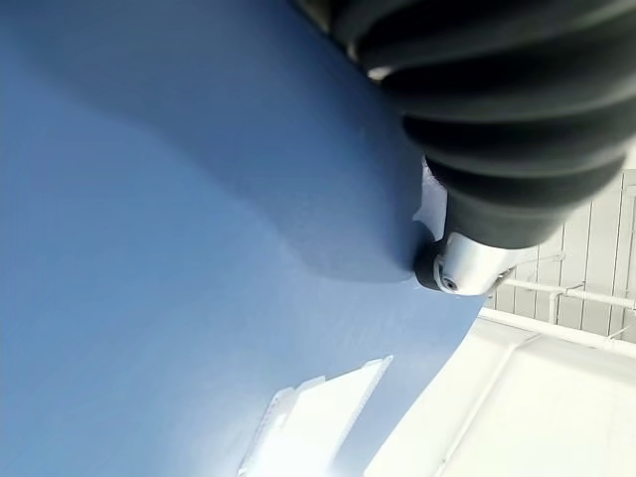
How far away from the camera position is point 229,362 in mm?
84

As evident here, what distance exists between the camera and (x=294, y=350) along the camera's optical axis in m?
0.097

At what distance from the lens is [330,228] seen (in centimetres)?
8.4

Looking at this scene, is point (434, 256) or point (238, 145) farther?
point (434, 256)

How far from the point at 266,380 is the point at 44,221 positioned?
6.9 centimetres

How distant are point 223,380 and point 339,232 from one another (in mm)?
51

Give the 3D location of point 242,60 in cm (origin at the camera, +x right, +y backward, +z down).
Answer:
(-1.5, -5.7, -3.6)

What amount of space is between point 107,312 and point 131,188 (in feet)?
0.082

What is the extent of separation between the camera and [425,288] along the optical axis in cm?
12.1

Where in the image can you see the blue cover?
(149,247)

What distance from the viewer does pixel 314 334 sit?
0.099 m

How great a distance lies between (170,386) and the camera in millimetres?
76

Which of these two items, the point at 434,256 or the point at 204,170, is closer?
the point at 204,170

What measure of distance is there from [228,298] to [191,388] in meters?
0.026

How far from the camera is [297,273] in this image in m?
0.084

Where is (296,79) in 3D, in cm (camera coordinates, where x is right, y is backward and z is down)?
(-0.6, -6.3, -3.6)

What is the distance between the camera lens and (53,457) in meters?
0.067

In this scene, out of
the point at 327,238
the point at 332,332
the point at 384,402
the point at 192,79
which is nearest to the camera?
the point at 192,79
